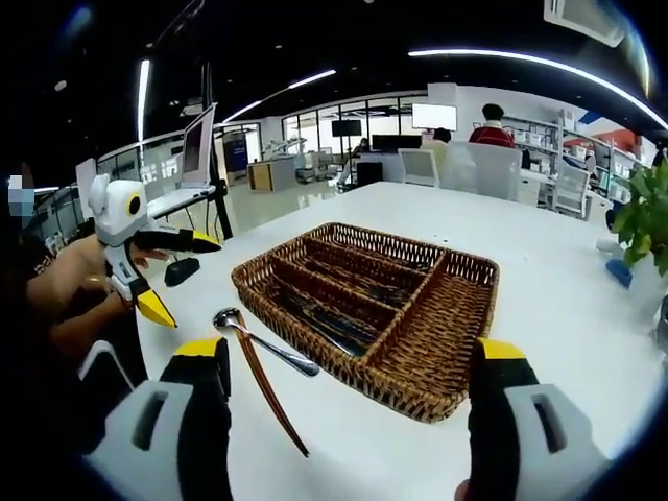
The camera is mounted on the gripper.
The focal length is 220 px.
Q: Please tell me whether pixel (265, 312) or pixel (228, 127) is farther from the camera.
(A) pixel (265, 312)
(B) pixel (228, 127)
A: B
Q: closer to camera: pixel (409, 212) or pixel (255, 130)?
(A) pixel (409, 212)
(B) pixel (255, 130)
A: A
Q: Of the two, pixel (401, 91) and pixel (244, 251), which one is farther back?
(A) pixel (401, 91)
(B) pixel (244, 251)
A: A
Q: What distance separates pixel (468, 100) from the camera?
(A) 3.47 m
(B) 5.36 m
A: A
Q: What distance separates pixel (265, 312) from pixel (244, 251)?
(A) 0.28 m
(B) 2.81 m
(C) 1.31 m
(D) 0.61 m
A: A
